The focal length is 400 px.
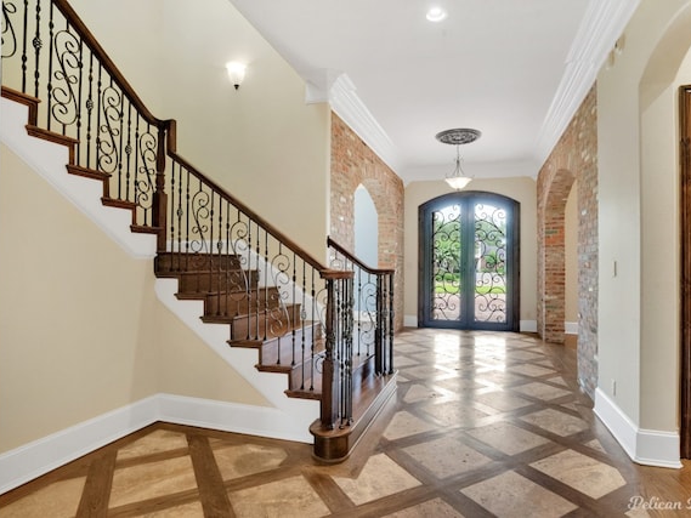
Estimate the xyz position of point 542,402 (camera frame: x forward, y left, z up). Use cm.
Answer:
(354, -179, -130)

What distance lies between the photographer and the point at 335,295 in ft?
8.96

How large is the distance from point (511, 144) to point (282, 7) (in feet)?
14.5

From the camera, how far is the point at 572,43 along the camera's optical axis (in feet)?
10.6

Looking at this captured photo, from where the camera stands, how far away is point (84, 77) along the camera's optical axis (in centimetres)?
405

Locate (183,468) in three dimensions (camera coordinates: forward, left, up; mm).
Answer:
(2448, 982, -1280)

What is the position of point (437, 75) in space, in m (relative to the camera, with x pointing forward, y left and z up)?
(3.88, -0.91, 1.81)

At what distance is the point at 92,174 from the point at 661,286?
3811 mm

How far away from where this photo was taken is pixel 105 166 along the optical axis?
4249 mm

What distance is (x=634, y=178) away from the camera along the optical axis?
255 centimetres

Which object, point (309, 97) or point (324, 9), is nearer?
point (324, 9)

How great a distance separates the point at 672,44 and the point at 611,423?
257 centimetres

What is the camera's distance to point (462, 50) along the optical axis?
3.40 meters

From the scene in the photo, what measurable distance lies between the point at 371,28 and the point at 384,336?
276 centimetres

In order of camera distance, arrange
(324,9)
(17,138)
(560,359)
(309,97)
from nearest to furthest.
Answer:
(17,138) < (324,9) < (309,97) < (560,359)

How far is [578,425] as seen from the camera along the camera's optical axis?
302cm

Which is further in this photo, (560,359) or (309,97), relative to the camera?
(560,359)

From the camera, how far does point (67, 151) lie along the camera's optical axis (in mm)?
2651

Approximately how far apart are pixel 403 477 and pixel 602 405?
188 centimetres

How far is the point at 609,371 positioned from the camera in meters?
3.01

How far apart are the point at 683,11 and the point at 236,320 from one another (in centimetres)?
332

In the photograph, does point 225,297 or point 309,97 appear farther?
point 309,97

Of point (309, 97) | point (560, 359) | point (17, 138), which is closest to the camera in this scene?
point (17, 138)
